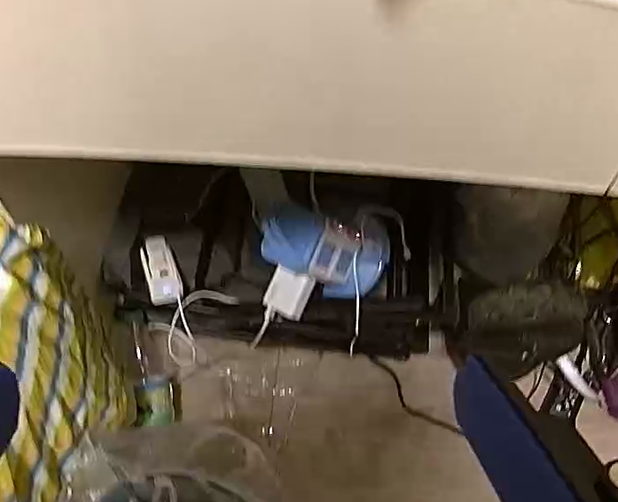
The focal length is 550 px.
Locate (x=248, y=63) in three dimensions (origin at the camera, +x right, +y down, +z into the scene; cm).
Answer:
(-3.5, -11.4, 31.5)

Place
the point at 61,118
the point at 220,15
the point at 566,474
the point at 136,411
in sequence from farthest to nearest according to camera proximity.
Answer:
the point at 136,411 > the point at 61,118 > the point at 220,15 > the point at 566,474

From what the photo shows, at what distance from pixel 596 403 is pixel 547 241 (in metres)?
0.34

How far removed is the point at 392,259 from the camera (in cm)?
81.5

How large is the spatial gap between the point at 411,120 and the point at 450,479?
69.6 cm

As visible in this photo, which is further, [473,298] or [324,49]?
[473,298]

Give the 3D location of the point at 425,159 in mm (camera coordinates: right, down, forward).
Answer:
(83, -64, 377)

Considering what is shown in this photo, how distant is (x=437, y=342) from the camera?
95.7 cm

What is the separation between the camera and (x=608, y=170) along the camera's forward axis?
37.1 cm

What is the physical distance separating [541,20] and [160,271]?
67.0 cm

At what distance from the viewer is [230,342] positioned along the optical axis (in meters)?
0.95

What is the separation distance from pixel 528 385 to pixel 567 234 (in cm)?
28.3

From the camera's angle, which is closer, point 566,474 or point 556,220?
point 566,474

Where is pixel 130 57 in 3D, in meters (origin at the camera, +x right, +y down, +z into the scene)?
(-0.110, -0.122, 0.313)

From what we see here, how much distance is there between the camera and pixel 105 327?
0.79 m

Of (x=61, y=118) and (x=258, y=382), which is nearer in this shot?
(x=61, y=118)

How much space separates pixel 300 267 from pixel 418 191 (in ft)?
0.93

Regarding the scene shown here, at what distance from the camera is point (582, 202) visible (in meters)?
0.82

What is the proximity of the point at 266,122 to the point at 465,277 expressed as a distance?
50.6cm

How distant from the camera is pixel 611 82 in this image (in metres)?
0.30

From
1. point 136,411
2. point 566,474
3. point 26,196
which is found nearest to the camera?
point 566,474

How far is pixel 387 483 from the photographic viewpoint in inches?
32.76

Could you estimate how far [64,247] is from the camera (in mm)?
685
